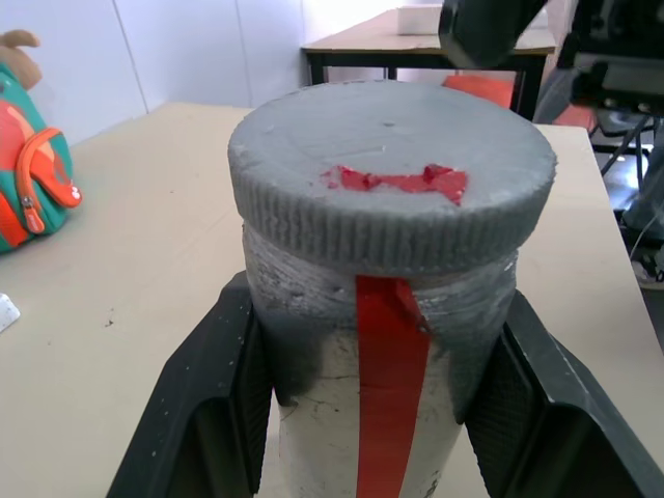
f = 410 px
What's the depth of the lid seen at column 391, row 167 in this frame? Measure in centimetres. 6
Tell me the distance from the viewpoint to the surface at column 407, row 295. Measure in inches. 2
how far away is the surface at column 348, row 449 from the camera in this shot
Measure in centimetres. 7
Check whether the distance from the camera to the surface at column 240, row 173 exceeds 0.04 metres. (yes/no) Yes.
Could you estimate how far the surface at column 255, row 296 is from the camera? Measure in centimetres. 7
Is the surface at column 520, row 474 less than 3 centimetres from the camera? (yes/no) No.
